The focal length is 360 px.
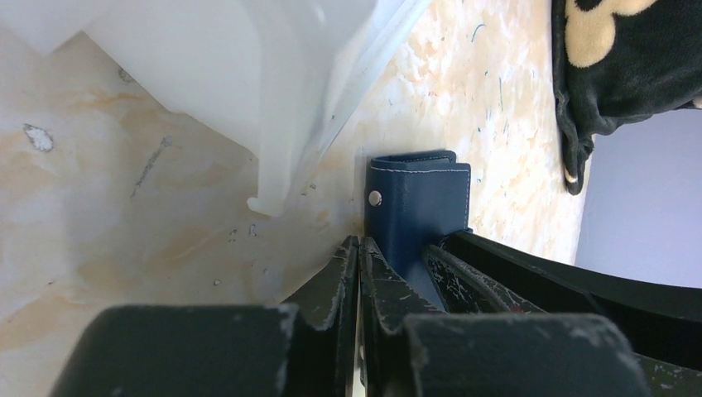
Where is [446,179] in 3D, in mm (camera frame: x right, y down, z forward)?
(42, -9, 169)

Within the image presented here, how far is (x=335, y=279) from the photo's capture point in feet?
0.320

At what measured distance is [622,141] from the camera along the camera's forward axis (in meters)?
0.555

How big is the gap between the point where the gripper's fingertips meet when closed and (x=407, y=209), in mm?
26

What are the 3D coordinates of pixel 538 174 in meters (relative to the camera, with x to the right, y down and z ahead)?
(0.173, -0.023, 0.339)

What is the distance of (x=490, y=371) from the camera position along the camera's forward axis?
30 mm

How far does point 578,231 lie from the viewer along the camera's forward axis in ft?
1.747

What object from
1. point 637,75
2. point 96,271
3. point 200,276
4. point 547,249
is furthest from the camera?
point 547,249

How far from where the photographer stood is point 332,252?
5.77 inches

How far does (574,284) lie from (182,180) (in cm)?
13.4

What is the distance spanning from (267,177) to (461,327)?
95mm

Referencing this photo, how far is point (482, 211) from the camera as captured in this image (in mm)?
253

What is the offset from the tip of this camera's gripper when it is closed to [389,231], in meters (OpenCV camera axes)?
(0.014, -0.005, 0.001)

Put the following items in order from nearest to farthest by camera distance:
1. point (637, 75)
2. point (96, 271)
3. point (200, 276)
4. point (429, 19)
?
point (96, 271)
point (200, 276)
point (429, 19)
point (637, 75)

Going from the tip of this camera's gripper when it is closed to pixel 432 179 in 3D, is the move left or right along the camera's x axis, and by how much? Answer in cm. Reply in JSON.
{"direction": "right", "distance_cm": 3.4}

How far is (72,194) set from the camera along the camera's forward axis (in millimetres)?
80

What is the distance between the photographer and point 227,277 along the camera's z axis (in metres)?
0.112

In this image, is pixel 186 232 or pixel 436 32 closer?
pixel 186 232

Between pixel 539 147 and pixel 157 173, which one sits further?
pixel 539 147

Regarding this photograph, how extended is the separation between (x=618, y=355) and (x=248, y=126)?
101 millimetres

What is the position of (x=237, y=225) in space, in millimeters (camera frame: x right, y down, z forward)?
(-38, 8, 112)

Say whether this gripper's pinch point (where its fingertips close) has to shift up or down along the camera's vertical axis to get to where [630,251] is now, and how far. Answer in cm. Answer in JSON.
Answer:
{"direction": "down", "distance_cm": 6.7}

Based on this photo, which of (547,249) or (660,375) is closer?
(660,375)

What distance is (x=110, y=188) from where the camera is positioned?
8.5cm

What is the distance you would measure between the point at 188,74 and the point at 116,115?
0.020 metres

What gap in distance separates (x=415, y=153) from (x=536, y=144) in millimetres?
197

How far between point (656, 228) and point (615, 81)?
1.193 feet
